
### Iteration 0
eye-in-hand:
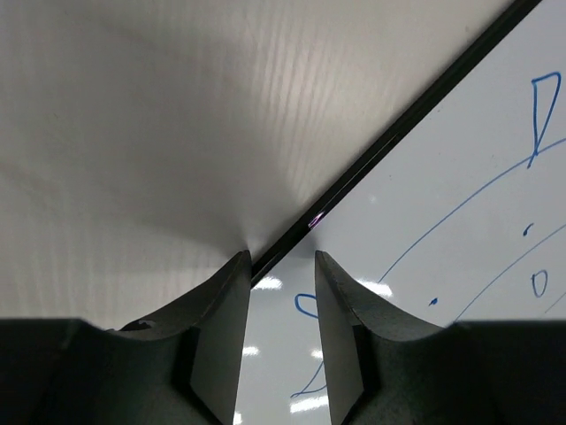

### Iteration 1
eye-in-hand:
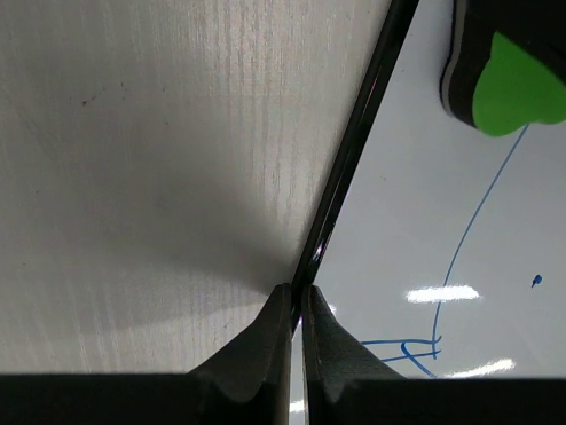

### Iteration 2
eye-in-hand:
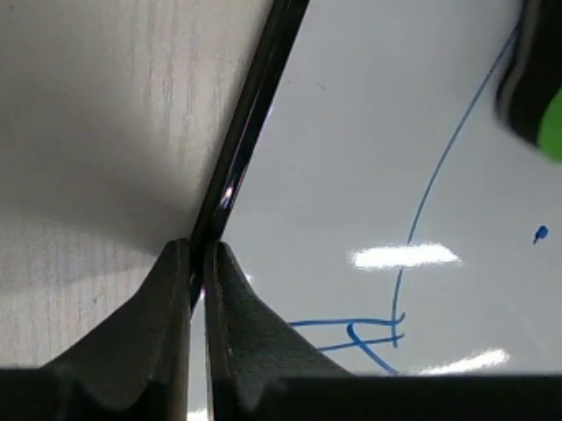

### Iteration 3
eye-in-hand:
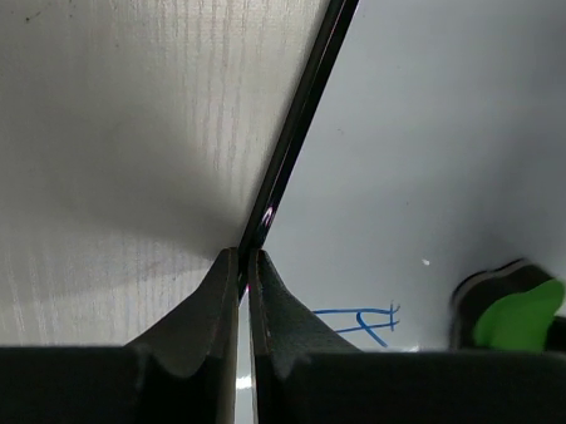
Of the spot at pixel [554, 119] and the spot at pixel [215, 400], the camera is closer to the spot at pixel [215, 400].
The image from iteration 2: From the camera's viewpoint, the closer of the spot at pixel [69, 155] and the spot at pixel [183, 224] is the spot at pixel [69, 155].
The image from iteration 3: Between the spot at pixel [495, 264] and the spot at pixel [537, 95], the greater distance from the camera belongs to the spot at pixel [495, 264].
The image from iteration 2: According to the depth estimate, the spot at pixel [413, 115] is 15.8 centimeters from the camera.
